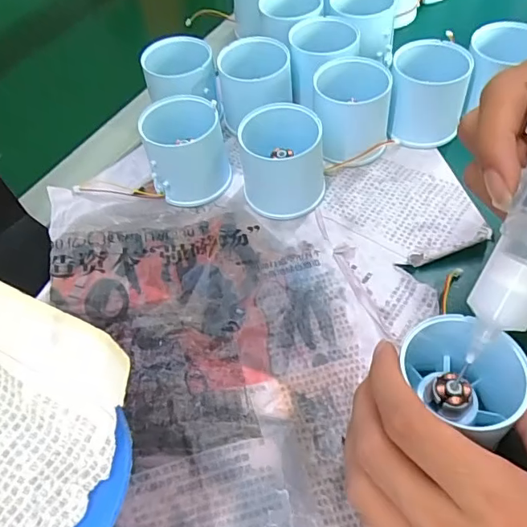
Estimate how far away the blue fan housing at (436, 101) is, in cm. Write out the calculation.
Edges: (431, 39), (431, 148)
True size ≈ 7.6 cm
Apparent size = 148 - 39 = 109 px
Focal length ≈ 490 px
Depth = focal length * true size / apparent size = 490 * 7.6 / 109 = 34.2 cm
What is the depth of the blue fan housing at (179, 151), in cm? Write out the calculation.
Edges: (172, 96), (198, 206)
True size ≈ 7.6 cm
Apparent size = sqrt((198 - 172)^2 + (206 - 96)^2) = 113 px
Depth = focal length * true size / apparent size = 490 * 7.6 / 113 = 33.0 cm
